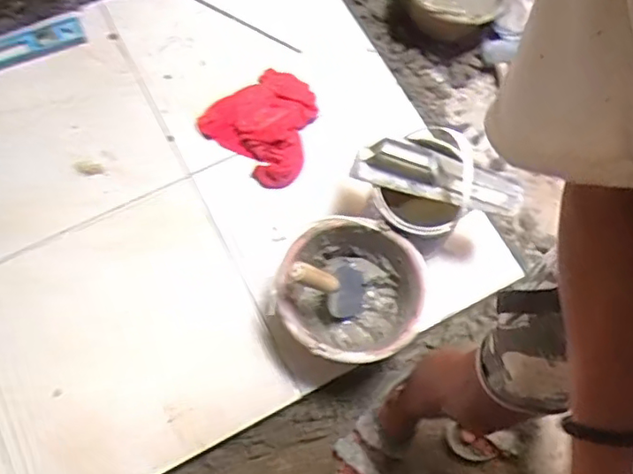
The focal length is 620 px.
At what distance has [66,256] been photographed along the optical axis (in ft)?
4.079

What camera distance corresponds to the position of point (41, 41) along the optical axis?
151.4 centimetres

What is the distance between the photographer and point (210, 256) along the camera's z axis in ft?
4.375

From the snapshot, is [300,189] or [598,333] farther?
[300,189]

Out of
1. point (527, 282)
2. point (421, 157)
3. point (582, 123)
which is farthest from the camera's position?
point (421, 157)

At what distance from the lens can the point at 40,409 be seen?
1.155 m

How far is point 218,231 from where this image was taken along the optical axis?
4.427 feet

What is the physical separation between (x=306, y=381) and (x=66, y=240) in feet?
1.822

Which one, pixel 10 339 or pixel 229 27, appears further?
pixel 229 27

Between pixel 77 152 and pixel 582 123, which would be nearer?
pixel 582 123

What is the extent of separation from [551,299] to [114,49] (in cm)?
125.1

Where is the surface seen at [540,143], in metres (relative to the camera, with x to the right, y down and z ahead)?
(0.126, -0.052, 0.347)

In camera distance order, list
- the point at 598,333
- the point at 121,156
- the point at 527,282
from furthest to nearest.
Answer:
the point at 121,156, the point at 527,282, the point at 598,333

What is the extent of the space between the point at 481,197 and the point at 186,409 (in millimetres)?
653

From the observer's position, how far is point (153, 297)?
1.289 m

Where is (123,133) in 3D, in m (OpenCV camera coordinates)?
(-0.433, -0.233, 1.389)

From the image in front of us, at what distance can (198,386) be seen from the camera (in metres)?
1.178

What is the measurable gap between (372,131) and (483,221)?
1.177 feet

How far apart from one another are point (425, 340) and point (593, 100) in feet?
3.026

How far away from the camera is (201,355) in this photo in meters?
1.236

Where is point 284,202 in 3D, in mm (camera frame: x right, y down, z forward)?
(-70, -76, 1351)

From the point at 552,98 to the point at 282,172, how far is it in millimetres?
972

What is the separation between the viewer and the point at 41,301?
3.986 feet
